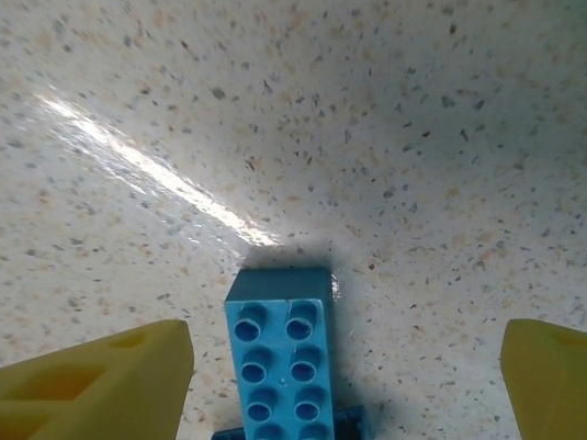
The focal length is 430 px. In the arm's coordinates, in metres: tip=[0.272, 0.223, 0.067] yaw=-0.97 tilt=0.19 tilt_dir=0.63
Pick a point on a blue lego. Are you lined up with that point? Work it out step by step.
Blue lego: at (281, 352)
Spot straight below the gripper: (345, 238)
Offset right in the picture ≈ -0.021 m
Offset up in the picture ≈ -0.033 m
Picture right, in the arm's axes = (cos(yaw), sin(yaw)) = (cos(-0.97), sin(-0.97)) = (0.565, -0.825)
Picture up, in the arm's axes = (-sin(yaw), cos(yaw)) = (0.825, 0.565)
Move = offset right × picture right + offset up × picture up = -0.021 × (0.565, -0.825) + (-0.033) × (0.825, 0.565) = (-0.039, -0.001) m
Goal = tip + move = (0.272, 0.223) + (-0.039, -0.001) = (0.233, 0.222) m
Length of the move = √((-0.039)² + (-0.001)²) = 0.039 m
Lined up (within 0.02 m)? 0.039 ≥ 0.02, so no
